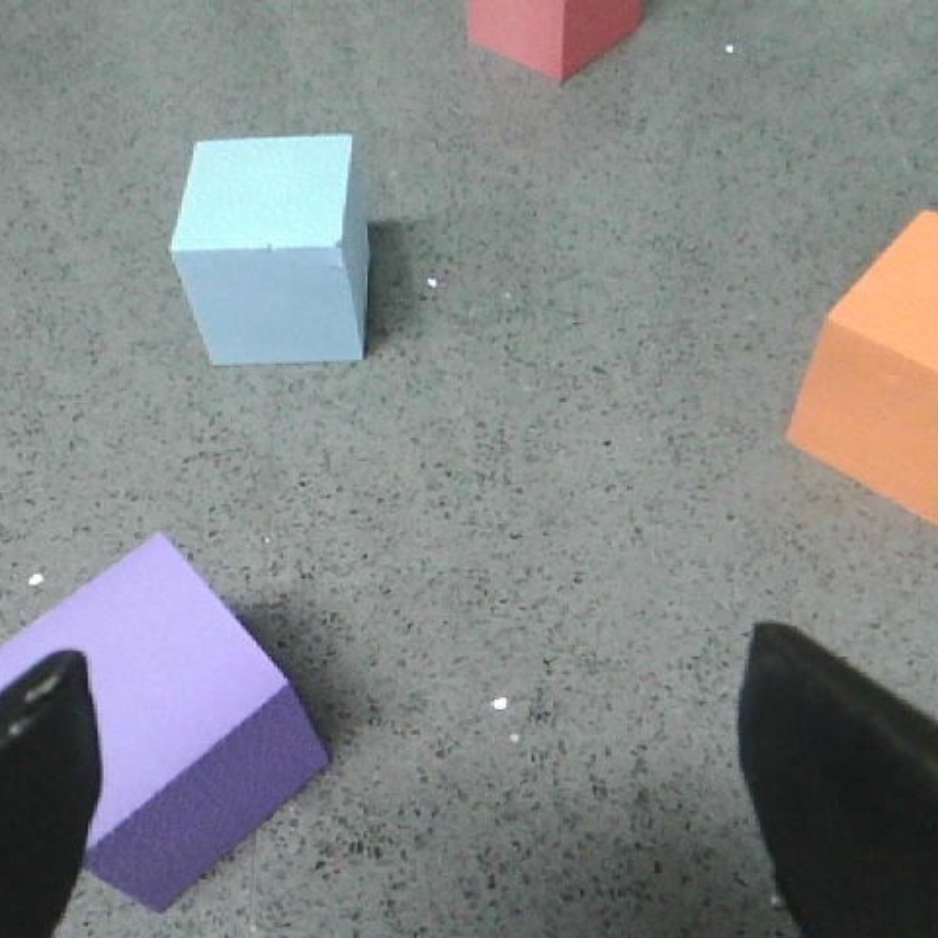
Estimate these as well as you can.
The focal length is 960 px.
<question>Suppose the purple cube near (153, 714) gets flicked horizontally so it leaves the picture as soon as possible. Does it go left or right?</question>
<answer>Left</answer>
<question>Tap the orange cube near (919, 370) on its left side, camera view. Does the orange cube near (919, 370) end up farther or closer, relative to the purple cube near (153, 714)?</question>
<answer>Farther</answer>
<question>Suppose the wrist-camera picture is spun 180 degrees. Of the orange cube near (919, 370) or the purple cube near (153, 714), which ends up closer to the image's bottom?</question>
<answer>The orange cube</answer>
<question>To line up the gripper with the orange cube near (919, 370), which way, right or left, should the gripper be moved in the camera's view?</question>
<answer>Right</answer>
